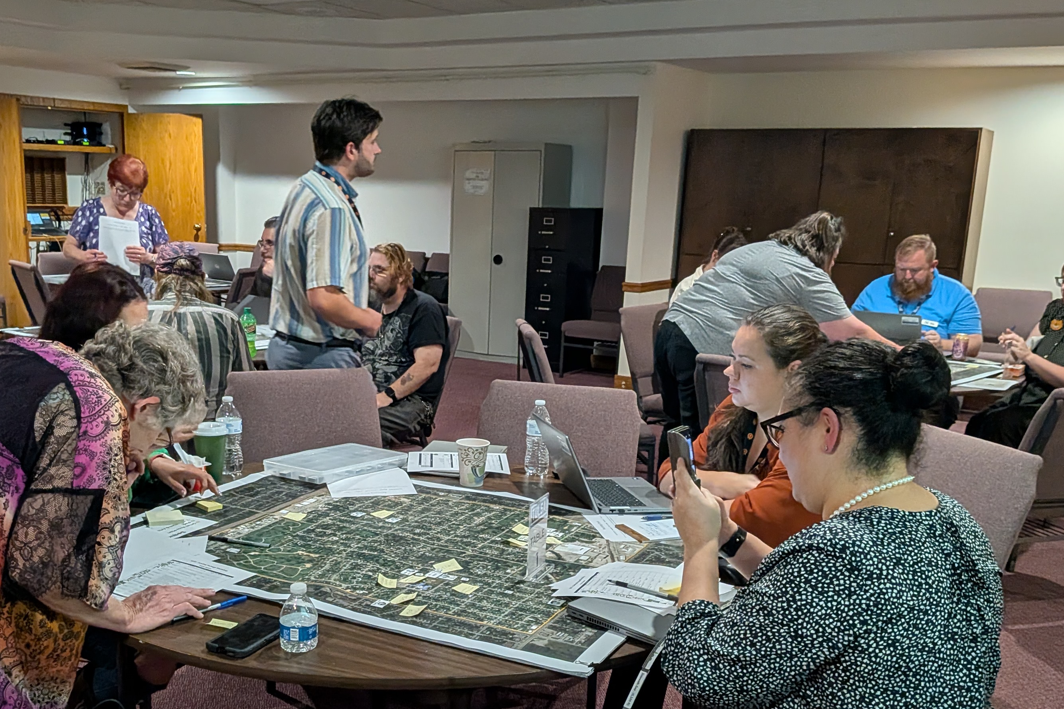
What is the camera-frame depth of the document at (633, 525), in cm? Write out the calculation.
Edges: (583, 517), (680, 536)
Actual size parallel to the image plane ~ 24.9 cm
Size in the image = sqrt((680 - 583)**2 + (536 - 517)**2) = 99 px
Focal length ~ 1110 px
Distance from the camera = focal length * actual size / size in the image = 1110 * 24.9 / 99 = 279.2 cm
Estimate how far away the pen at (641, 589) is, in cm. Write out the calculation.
Edges: (613, 582), (676, 599)
Actual size parallel to the image plane ~ 12.8 cm
Size in the image = sqrt((676 - 613)**2 + (599 - 582)**2) = 65 px
Distance from the camera = focal length * actual size / size in the image = 1110 * 12.8 / 65 = 218.6 cm
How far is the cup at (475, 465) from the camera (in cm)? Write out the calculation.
Edges: (473, 437), (473, 487)
Actual size parallel to the image plane ~ 13.5 cm
Size in the image = 487 - 437 = 50 px
Distance from the camera = focal length * actual size / size in the image = 1110 * 13.5 / 50 = 299.7 cm
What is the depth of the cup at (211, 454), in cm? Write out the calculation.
Edges: (223, 421), (218, 486)
Actual size parallel to the image plane ~ 17.3 cm
Size in the image = sqrt((223 - 218)**2 + (486 - 421)**2) = 65 px
Distance from the camera = focal length * actual size / size in the image = 1110 * 17.3 / 65 = 295.4 cm
